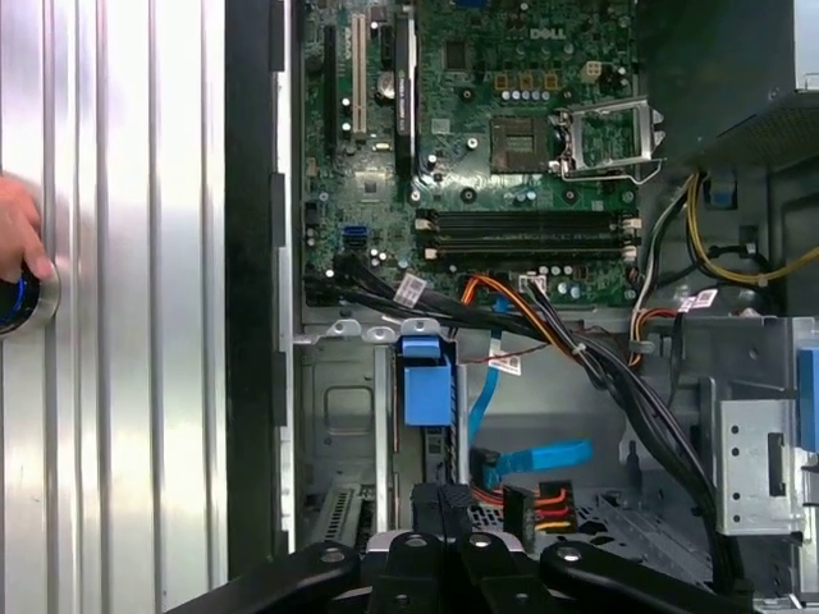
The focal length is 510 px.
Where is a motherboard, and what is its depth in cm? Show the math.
Location: (453, 165)
Edges: (304, 150), (638, 155)
Apparent size = √((638 − 304)² + (155 − 150)²) = 334 px
Physical size ≈ 24.1 cm
Distance from the camera = focal length × physical size / apparent size = 510 × 24.1 / 334 = 36.8 cm
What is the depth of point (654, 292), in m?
0.379
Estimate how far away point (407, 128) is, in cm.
30.0
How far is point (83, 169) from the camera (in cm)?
38.2
